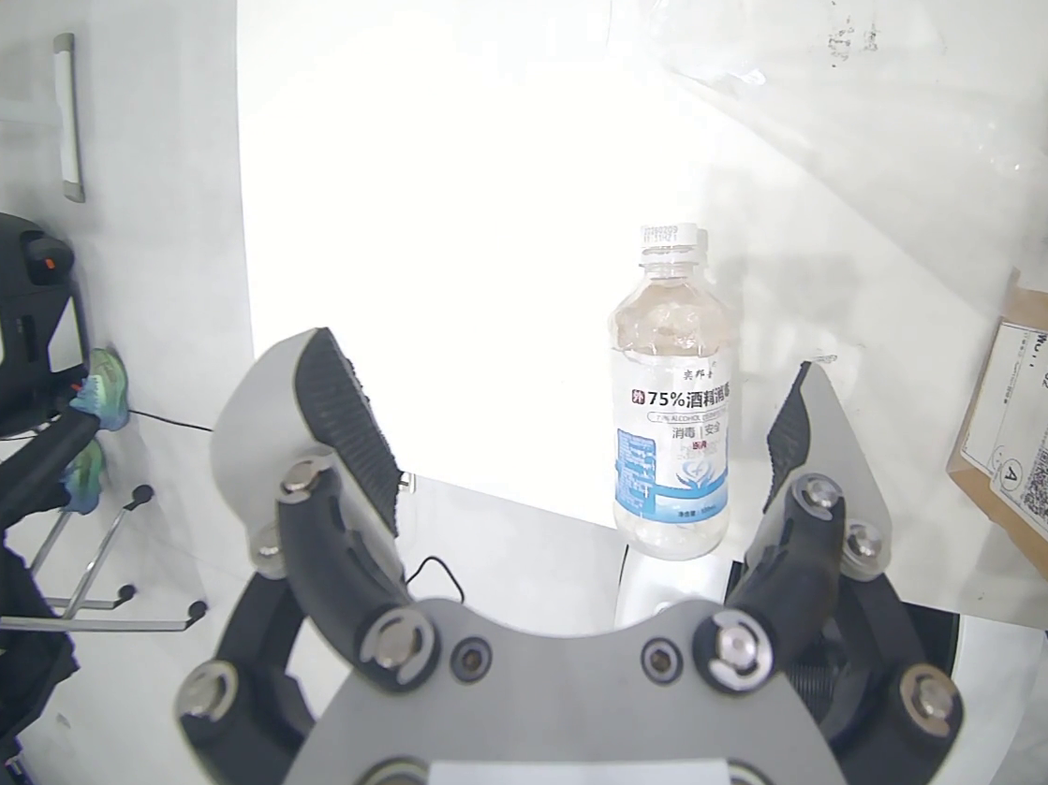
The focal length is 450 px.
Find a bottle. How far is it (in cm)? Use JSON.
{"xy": [672, 331], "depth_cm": 21.9}
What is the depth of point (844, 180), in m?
0.231
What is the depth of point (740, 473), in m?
0.284
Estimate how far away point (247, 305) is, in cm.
116.7
